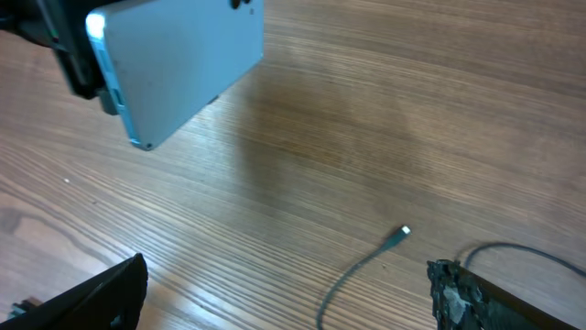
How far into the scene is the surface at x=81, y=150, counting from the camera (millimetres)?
475 millimetres
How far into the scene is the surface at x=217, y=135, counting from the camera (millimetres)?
424 millimetres
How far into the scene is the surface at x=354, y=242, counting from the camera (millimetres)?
367 millimetres
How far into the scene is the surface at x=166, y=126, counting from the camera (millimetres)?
164 millimetres
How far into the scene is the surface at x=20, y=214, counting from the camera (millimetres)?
489 millimetres
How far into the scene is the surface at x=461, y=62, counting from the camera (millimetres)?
361 millimetres
